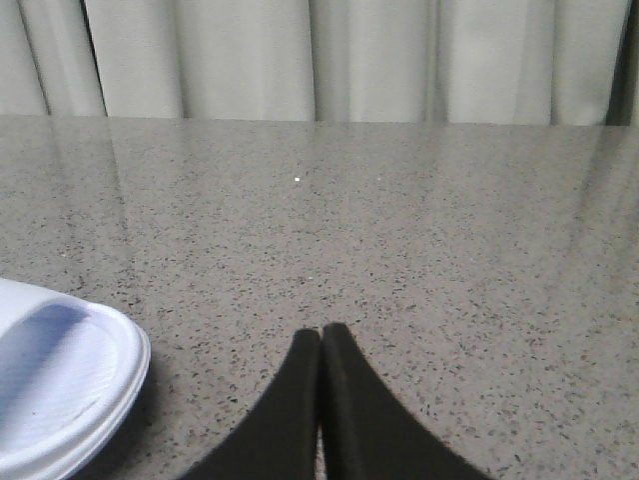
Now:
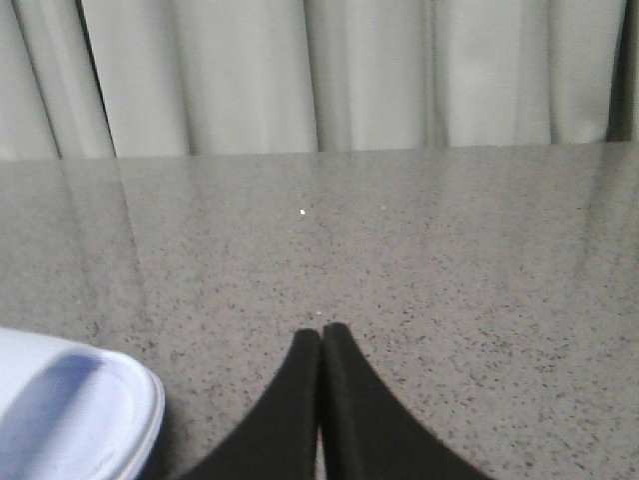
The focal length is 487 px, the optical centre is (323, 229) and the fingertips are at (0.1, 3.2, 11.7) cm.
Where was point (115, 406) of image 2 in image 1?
[99, 358]
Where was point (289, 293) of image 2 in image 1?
[280, 257]
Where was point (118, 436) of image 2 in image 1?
[101, 386]
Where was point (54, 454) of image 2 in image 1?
[34, 401]
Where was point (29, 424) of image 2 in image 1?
[9, 371]
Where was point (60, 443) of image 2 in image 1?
[41, 390]
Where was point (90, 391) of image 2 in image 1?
[74, 341]
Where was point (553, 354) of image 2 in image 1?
[543, 328]
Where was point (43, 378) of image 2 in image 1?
[25, 326]
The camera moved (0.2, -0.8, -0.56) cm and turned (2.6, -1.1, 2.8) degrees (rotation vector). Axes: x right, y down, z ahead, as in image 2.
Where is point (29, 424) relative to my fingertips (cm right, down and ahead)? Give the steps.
Match in image 1: (9, 371)
Lens distortion: small
Corrected for the turn = (9, 371) rotated by (-2.6, 1.1, -2.8) degrees = (25, 409)
Shift in y = 409 - 424 = -15 px
Pixels from centre = 409 - 229 = 180 px
Depth = (focal length · move down - pixels from centre · move ahead) / shift = (487 · (-0.8) - 180 · (-0.56)) / (-15) = (-389.6 - (-100.8)) / (-15) = -288.8 / (-15) = 19.3 cm
Right of the camera ≈ -11.5 cm
Down from the camera ≈ 7.6 cm
From the fingertips = (right, down, depth) - fingertips = (-11.5, 7.6, 19.3) - (0.1, 3.2, 11.7) = (-11.6, 4.4, 7.6) cm
Between the fingers? no
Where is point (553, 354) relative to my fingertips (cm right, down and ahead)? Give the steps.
Match in image 1: (543, 328)
Lens distortion: small
Corrected for the turn = (543, 328) rotated by (-2.6, 1.1, -2.8) degrees = (562, 341)
Shift in y = 341 - 354 = -13 px
Pixels from centre = 341 - 229 = 112 px
Depth = (focal length · move down - pixels from centre · move ahead) / shift = (487 · (-0.8) - 112 · (-0.56)) / (-13) = (-389.6 - (-62.72)) / (-13) = -326.88 / (-13) = 25.1 cm
Right of the camera = (x - centre x) · depth / focal length = (553 - 323) · 25.1 / 487 = 11.9 cm
Down from the camera = (y - centre y) · depth / focal length = (354 - 229) · 25.1 / 487 = 6.4 cm
From the fingertips = (right, down, depth) - fingertips = (11.9, 6.4, 25.1) - (0.1, 3.2, 11.7) = (11.8, 3.2, 13.4) cm
Between the fingers? no
